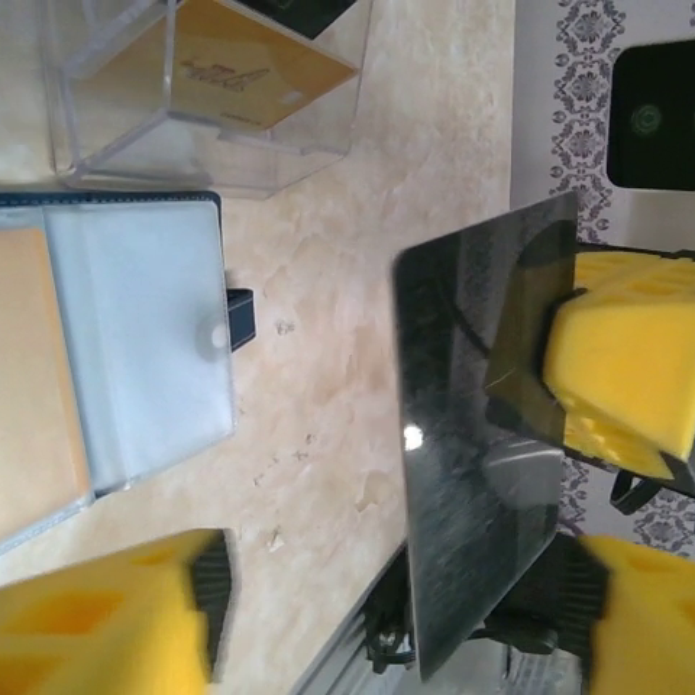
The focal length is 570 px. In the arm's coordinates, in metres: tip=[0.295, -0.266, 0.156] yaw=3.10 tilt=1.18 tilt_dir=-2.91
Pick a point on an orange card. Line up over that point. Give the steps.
Orange card: at (6, 391)
Spot straight below the gripper: (399, 560)
Gap right in the image: about 0.017 m (measured parallel to the ground, though from here the point appears left of the landing spot)
Gap up in the image: about 0.010 m
Image right, in the arm's axes = (cos(yaw), sin(yaw)) = (cos(3.10), sin(3.10)) = (-0.999, 0.042)
Image up, in the arm's axes = (-sin(yaw), cos(yaw)) = (-0.042, -0.999)
Move = gap right * image right + gap up * image up = 0.017 * (-0.999, 0.042) + 0.010 * (-0.042, -0.999) = (-0.017, -0.009) m
New position = tip + move = (0.295, -0.266) + (-0.017, -0.009) = (0.278, -0.275) m
Length of the move = sqrt((-0.017)^2 + (-0.009)^2) = 0.019 m
Lined up to begin with (within 0.02 m)? 0.019 < 0.02, so yes
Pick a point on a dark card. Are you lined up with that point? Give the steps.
Dark card: at (477, 435)
Spot straight below the gripper: (399, 560)
Gap right in the image: about 0.015 m
Gap up in the image: about 0.018 m
Image right, in the arm's axes = (cos(yaw), sin(yaw)) = (cos(3.10), sin(3.10)) = (-0.999, 0.042)
Image up, in the arm's axes = (-sin(yaw), cos(yaw)) = (-0.042, -0.999)
Move = gap right * image right + gap up * image up = 0.015 * (-0.999, 0.042) + 0.018 * (-0.042, -0.999) = (-0.016, -0.017) m
New position = tip + move = (0.295, -0.266) + (-0.016, -0.017) = (0.279, -0.283) m
Length of the move = sqrt((-0.016)^2 + (-0.017)^2) = 0.023 m
Lined up (within 0.02 m)? 0.023 >= 0.02, so no
